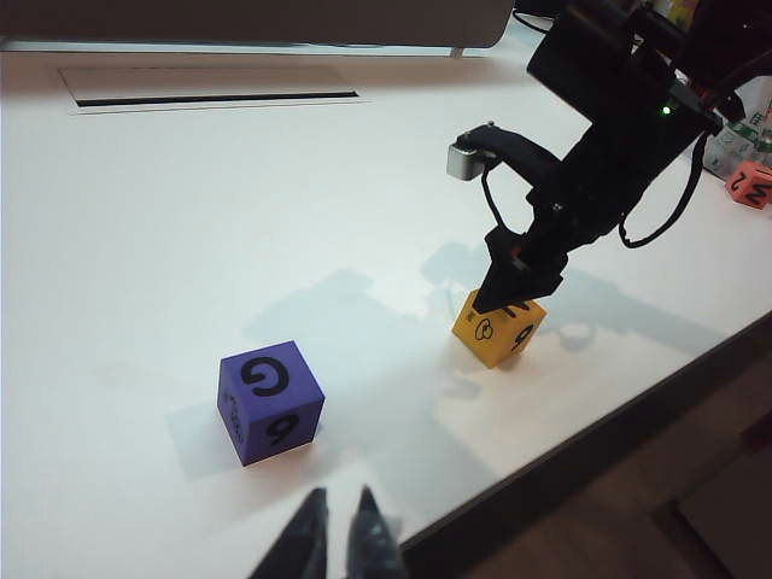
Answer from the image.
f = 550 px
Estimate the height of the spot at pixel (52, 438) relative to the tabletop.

Its height is 0 millimetres.

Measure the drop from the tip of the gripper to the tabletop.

I'd estimate 245 millimetres.

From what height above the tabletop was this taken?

The camera is at 336 millimetres.

